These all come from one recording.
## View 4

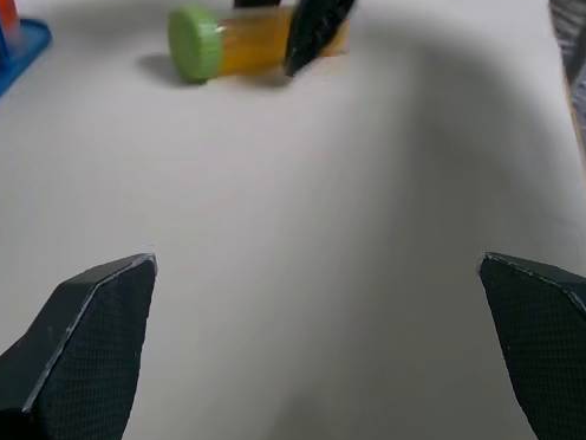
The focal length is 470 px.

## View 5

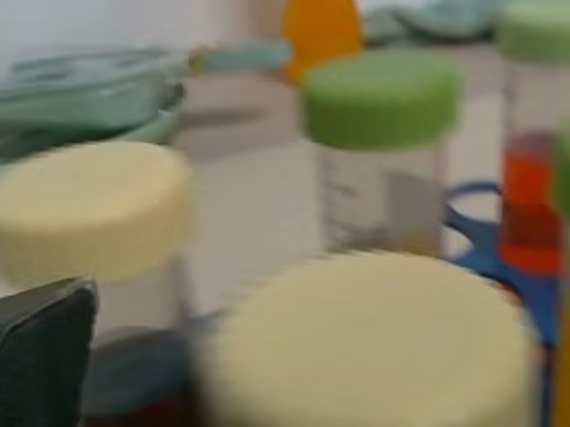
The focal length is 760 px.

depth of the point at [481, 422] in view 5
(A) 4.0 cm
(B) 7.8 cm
B
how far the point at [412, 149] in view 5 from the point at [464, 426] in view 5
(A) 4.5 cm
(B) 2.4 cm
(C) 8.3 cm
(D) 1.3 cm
C
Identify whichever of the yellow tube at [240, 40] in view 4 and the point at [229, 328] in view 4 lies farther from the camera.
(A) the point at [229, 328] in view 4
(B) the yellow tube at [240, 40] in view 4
B
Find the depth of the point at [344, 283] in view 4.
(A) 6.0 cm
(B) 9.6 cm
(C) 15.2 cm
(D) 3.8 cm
C
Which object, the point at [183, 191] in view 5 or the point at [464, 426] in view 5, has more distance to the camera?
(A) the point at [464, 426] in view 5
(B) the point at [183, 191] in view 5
B
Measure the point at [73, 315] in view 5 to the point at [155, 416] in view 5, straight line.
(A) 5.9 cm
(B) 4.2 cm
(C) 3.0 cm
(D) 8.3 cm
B
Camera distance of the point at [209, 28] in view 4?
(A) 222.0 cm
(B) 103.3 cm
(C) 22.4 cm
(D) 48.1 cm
C
